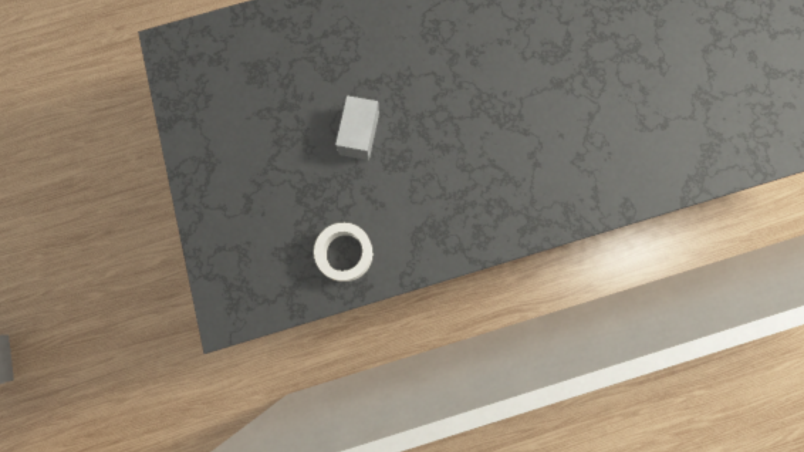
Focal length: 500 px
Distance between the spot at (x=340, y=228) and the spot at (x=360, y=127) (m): 0.20 m
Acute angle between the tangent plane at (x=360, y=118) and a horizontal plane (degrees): 0°
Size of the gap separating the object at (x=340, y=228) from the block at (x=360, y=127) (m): 0.15 m
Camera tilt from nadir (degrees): 10°
